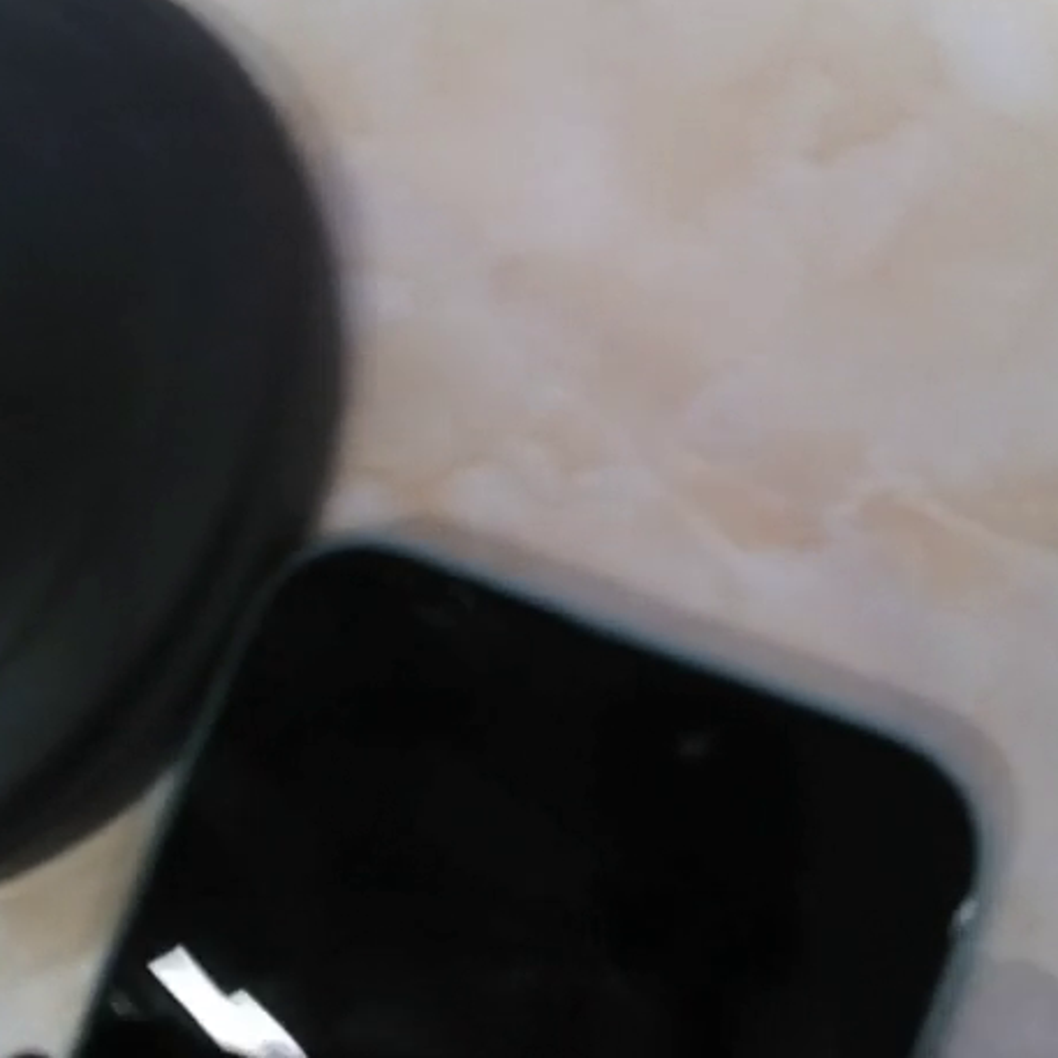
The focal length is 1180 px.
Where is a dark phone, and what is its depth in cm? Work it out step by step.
Position in the image: (478, 827)
Edge pixels: (181, 803), (964, 803)
Apparent size = 964 - 181 = 783 px
Physical size ≈ 7.1 cm
Distance = focal length · physical size / apparent size = 1180 · 7.1 / 783 = 10.7 cm
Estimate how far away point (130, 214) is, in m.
0.11
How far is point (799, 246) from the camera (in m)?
0.12
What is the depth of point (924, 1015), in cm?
9.5
